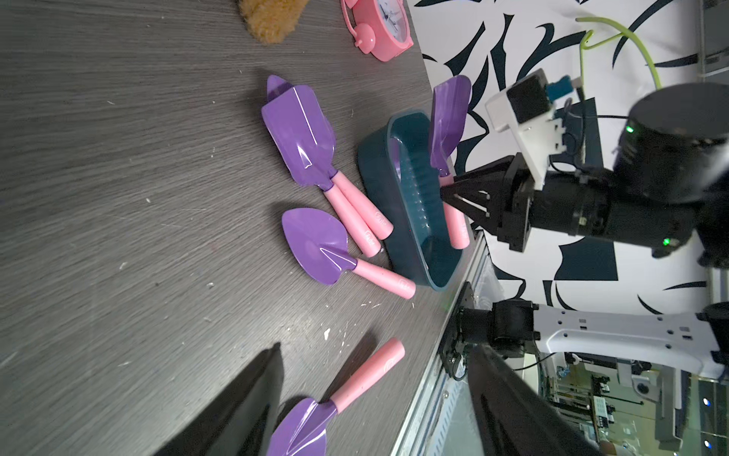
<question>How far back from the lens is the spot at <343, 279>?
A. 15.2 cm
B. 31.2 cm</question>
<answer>B. 31.2 cm</answer>
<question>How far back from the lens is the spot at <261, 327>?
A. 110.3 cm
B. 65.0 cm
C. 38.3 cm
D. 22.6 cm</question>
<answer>D. 22.6 cm</answer>
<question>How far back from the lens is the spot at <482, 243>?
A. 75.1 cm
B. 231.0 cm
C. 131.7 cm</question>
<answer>A. 75.1 cm</answer>
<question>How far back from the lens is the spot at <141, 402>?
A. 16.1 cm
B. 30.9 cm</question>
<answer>A. 16.1 cm</answer>
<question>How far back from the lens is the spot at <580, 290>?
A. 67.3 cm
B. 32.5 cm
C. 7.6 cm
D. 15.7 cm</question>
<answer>A. 67.3 cm</answer>
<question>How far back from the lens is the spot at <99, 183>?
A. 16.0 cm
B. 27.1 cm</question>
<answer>A. 16.0 cm</answer>
